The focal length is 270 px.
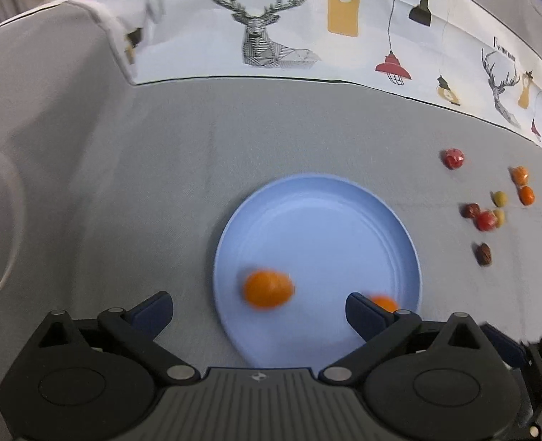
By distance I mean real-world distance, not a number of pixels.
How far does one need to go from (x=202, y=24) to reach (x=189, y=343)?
456mm

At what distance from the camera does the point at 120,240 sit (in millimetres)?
234

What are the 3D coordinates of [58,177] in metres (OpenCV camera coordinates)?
(-0.194, -0.042, 0.185)

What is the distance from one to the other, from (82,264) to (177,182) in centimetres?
13.2

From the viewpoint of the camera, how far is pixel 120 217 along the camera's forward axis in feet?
0.798

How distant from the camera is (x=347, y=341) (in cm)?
21.9

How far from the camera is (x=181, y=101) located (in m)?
0.317

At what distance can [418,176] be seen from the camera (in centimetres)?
32.0

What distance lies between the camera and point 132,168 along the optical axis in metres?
0.268

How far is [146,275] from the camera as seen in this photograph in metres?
0.225

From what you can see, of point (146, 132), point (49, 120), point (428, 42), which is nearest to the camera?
point (49, 120)

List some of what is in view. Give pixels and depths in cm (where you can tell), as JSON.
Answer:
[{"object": "white cable", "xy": [3, 277]}, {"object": "light blue plate", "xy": [323, 220], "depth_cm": 26.3}, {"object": "blurred orange", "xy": [267, 289], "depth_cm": 20.9}]

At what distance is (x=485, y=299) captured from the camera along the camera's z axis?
0.258 m

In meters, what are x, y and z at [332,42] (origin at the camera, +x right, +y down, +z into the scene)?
(0.111, -0.314, 0.385)

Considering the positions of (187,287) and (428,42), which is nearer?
(187,287)

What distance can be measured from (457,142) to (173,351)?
1.674ft

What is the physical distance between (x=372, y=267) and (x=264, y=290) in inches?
4.52

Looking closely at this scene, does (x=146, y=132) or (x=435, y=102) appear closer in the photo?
(x=146, y=132)
